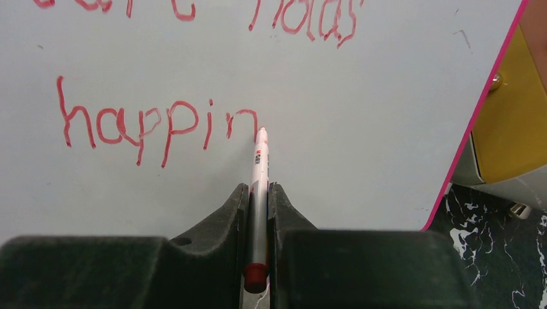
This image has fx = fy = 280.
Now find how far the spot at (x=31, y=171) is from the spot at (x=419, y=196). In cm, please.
33.9 centimetres

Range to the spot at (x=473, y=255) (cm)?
35.9 centimetres

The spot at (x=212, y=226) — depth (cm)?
8.9 centimetres

